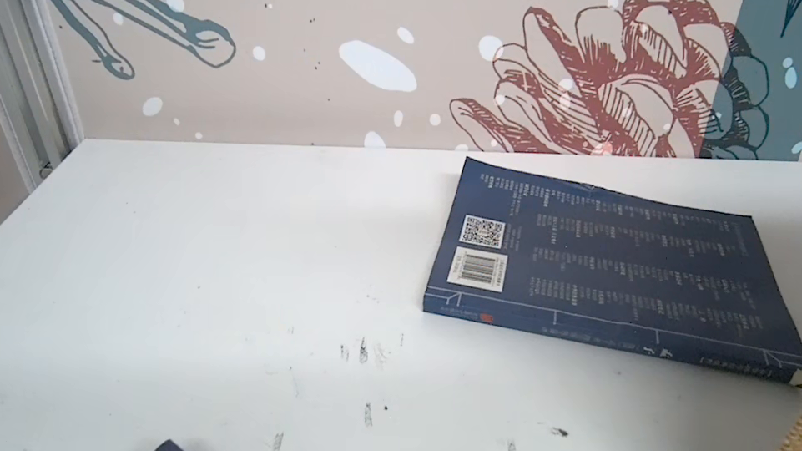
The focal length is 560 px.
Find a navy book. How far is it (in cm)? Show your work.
Location: (569, 260)
Opposite edges: (444, 234), (784, 303)
Size in the image = √((784 - 444)² + (303 - 234)²) = 347 px
Real size ≈ 18.5 cm
Depth = focal length · real size / size in the image = 560 · 18.5 / 347 = 29.9 cm
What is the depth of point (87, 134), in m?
0.479
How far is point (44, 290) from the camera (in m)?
0.309
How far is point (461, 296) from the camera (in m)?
0.297
